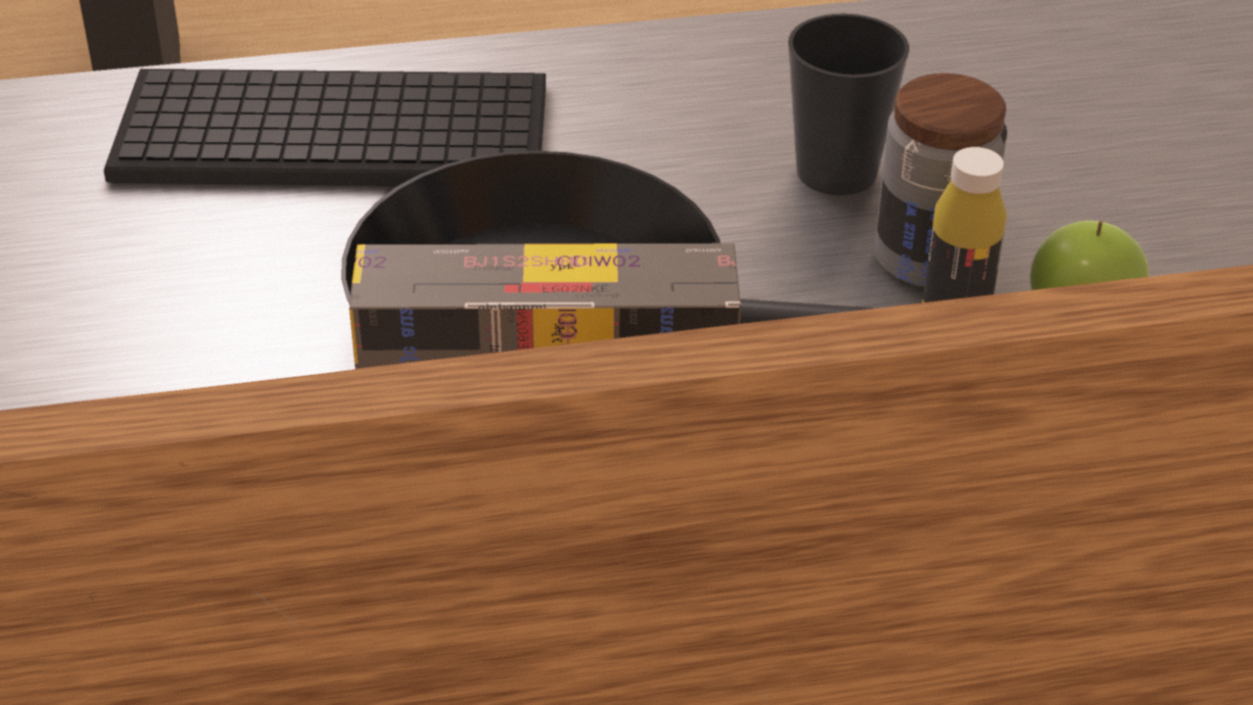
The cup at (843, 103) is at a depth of 1.32 meters.
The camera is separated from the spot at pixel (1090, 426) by 0.56 meters.
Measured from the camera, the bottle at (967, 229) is 1.20 meters away.
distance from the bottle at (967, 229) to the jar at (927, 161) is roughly 0.06 meters
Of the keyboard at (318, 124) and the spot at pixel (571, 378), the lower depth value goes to the spot at pixel (571, 378).
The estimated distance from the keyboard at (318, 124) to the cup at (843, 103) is 0.37 meters.
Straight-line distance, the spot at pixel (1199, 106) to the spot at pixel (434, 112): 0.56 meters.
